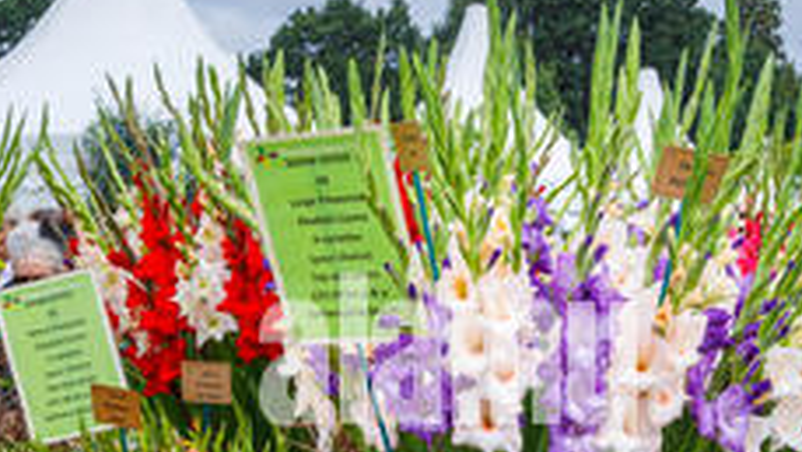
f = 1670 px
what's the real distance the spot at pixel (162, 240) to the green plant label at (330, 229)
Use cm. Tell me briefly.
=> About 97 cm, straight-line.
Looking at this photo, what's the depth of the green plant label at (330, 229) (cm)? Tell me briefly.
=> Roughly 228 cm from the viewpoint.
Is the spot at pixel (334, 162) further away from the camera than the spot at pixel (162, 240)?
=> no
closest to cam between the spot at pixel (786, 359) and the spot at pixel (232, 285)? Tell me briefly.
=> The closer one is the spot at pixel (786, 359).
